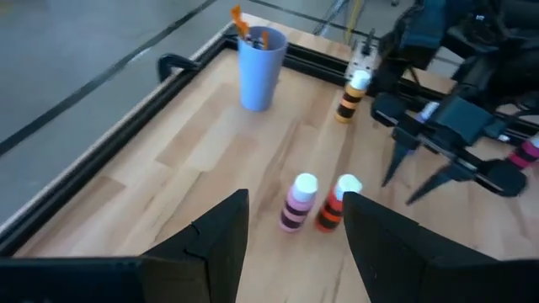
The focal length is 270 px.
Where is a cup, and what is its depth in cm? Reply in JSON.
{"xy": [261, 61], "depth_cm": 41.5}
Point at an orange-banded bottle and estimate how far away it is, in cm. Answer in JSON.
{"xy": [356, 87], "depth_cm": 46.1}
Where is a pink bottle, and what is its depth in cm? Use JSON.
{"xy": [301, 193], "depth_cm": 29.9}
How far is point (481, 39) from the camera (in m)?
0.313
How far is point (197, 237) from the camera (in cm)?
6.8
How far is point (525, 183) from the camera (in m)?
0.287
